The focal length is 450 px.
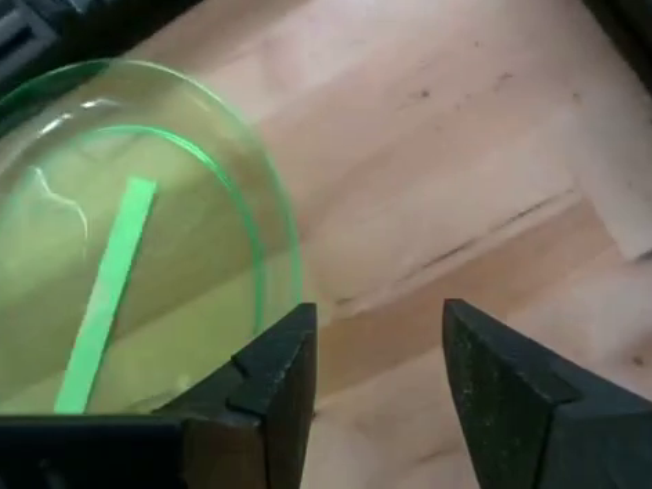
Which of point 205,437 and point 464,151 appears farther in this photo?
point 464,151

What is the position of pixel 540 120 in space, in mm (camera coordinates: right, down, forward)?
(59, -34, 121)

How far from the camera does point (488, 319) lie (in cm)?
9.1

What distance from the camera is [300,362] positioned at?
0.08 meters

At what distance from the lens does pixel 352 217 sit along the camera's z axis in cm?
13.4

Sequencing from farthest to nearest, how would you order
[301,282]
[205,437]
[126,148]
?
[126,148]
[301,282]
[205,437]

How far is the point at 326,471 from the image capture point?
0.412 ft

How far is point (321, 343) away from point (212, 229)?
0.05m

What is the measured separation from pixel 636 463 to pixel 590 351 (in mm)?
73

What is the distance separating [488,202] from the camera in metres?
0.12

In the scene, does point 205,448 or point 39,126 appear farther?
point 39,126

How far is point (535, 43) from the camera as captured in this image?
0.12m

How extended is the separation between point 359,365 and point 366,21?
10.6 cm

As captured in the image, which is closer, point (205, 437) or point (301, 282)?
point (205, 437)

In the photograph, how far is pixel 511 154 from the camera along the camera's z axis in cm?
12.2

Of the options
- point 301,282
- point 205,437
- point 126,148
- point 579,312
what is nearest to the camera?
point 205,437

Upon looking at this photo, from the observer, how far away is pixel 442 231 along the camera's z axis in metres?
0.12

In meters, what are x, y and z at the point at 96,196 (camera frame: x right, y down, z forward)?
(-0.083, -0.017, 0.164)

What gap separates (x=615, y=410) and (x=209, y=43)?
15.8 centimetres

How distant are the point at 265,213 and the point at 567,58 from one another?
98 mm

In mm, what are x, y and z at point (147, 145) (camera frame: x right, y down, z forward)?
(-63, -35, 160)

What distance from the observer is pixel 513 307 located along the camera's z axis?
4.59 inches

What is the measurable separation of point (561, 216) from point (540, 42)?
5.0 cm
